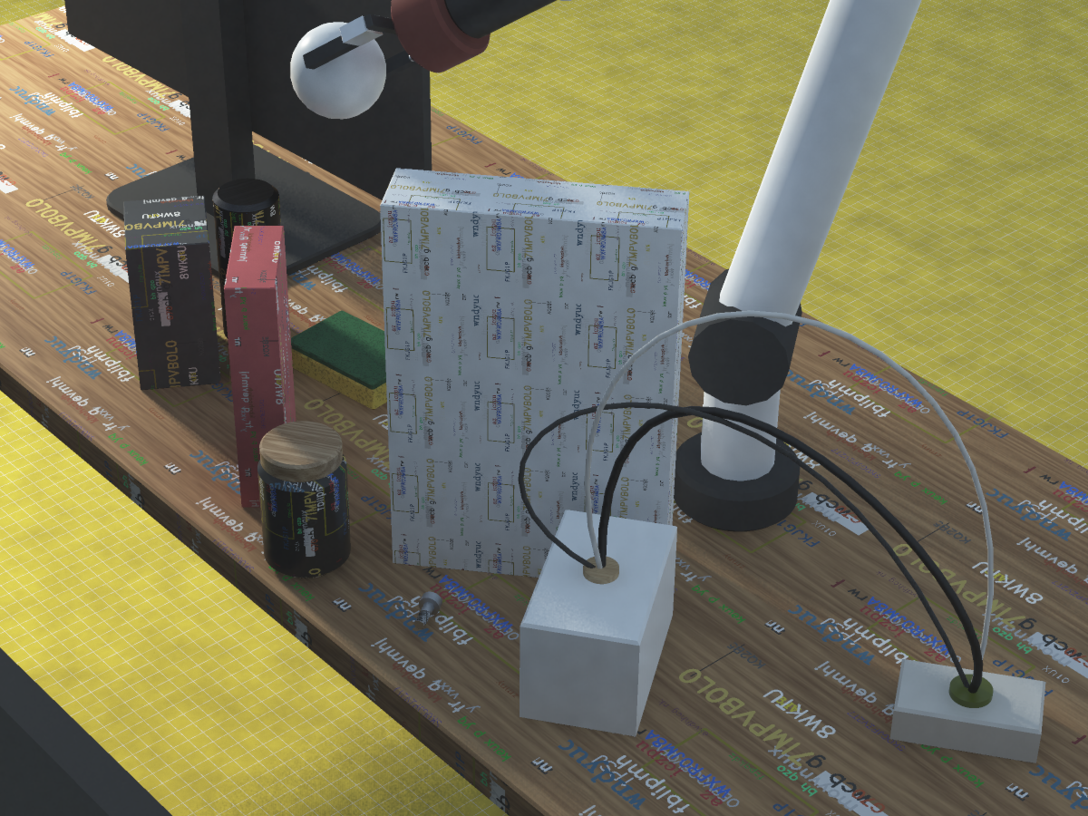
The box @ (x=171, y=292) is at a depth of 1.78 metres.
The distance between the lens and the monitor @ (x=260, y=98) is 1.95 metres.
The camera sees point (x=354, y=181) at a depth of 1.90 metres.
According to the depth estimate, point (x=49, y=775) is 0.98 metres from the camera.
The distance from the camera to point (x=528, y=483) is 1.58 metres.
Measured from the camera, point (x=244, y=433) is 1.65 metres away.
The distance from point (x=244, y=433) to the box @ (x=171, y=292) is 0.18 metres.
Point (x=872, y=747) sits 1.48 metres from the camera.
